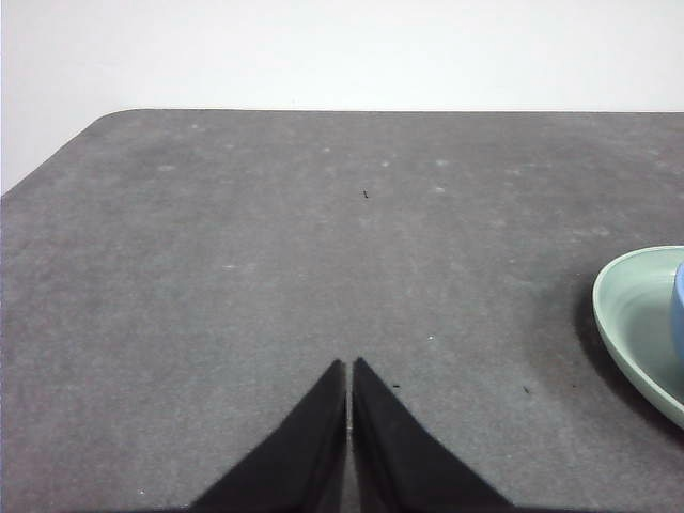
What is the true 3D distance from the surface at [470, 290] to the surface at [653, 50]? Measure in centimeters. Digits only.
56.3
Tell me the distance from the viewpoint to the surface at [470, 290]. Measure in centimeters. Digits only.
34.9
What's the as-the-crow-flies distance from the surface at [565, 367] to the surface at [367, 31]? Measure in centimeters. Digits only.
51.9
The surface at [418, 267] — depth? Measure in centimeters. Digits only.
37.1
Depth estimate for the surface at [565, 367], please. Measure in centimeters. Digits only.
28.7
